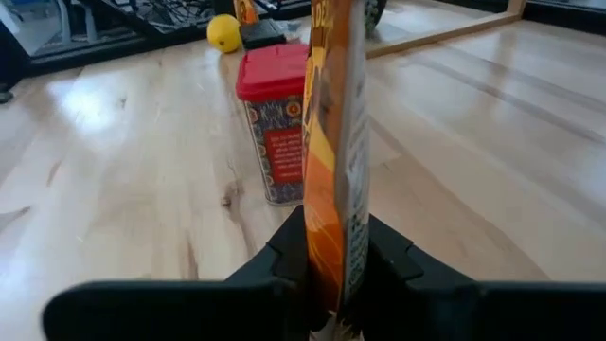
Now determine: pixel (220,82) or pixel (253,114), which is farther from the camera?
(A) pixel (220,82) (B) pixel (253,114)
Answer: (A) pixel (220,82)
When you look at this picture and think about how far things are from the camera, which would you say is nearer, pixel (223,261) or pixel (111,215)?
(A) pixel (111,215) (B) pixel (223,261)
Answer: (B) pixel (223,261)
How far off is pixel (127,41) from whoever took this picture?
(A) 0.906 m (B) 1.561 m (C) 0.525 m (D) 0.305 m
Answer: (C) 0.525 m
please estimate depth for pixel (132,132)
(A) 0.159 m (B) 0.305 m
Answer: (B) 0.305 m
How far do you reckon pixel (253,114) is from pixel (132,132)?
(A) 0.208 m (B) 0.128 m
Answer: (A) 0.208 m
